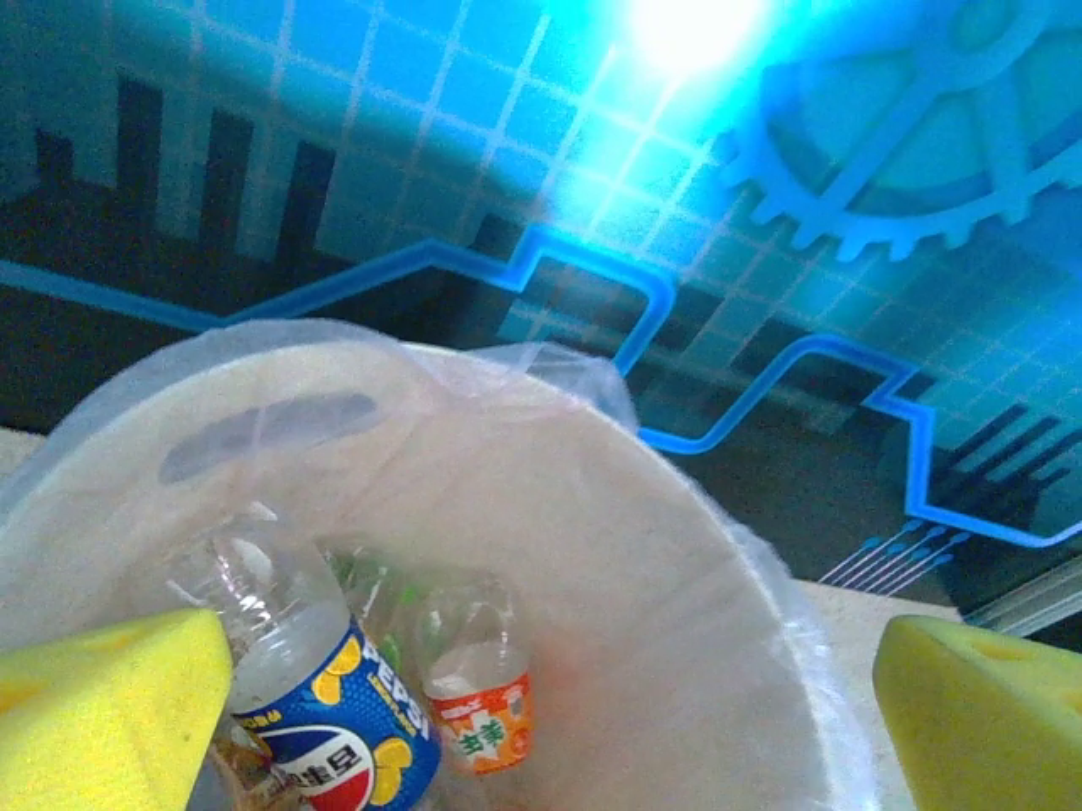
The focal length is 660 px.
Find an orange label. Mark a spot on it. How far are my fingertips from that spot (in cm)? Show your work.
Where the fingertips would meet: pixel (549, 646), depth: about 9.3 cm
Orange label: pixel (486, 727), depth: about 32.4 cm
Ahead = object depth - fingertip depth = 32.4 - 9.3 = 23.1 cm
Right of the fingertips: about -2.8 cm
Down from the fingertips: about 12.5 cm
Straight-line distance = sqrt(ahead^2 + right^2 + down^2) = sqrt(23.1^2 + (-2.8)^2 + 12.5^2) = 26.4 cm
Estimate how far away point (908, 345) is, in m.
0.494
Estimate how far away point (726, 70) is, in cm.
34.1
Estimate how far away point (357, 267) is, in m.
0.407
